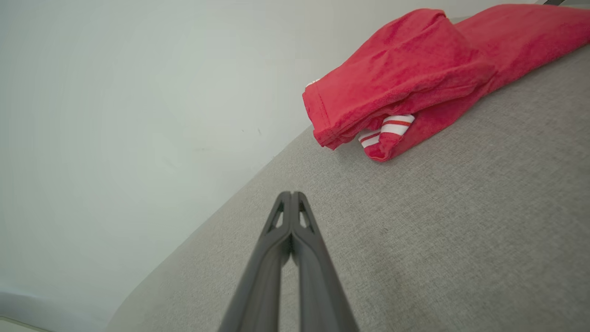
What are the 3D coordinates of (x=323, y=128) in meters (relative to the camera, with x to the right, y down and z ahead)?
(0.028, -0.035, 0.216)

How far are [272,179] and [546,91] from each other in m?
0.320

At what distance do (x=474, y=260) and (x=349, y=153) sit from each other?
0.155 metres

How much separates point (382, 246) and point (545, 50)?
0.649ft

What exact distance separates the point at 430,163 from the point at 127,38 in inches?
23.14

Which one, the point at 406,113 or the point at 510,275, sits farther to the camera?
the point at 406,113

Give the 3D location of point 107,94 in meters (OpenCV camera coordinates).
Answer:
(-0.409, -0.157, 0.490)

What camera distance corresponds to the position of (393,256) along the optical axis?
0.163 m

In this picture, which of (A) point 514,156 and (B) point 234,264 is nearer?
(A) point 514,156

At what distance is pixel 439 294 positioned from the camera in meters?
0.133

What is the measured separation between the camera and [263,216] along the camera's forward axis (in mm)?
310

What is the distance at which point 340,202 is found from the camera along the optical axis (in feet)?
0.745

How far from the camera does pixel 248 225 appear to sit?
1.067 ft

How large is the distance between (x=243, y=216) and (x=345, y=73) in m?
0.250

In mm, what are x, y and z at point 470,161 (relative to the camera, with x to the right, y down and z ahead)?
(132, -4, 167)

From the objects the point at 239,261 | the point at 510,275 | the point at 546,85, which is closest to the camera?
the point at 510,275

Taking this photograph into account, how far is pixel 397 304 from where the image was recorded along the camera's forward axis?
0.472 ft

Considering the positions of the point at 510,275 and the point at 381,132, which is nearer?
the point at 510,275

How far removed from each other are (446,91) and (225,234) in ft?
1.111

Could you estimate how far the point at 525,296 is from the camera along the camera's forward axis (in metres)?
0.108

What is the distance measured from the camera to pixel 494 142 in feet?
0.537

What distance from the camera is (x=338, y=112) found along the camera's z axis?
21.9 cm

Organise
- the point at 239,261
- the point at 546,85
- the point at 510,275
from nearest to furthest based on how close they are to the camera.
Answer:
the point at 510,275 < the point at 546,85 < the point at 239,261
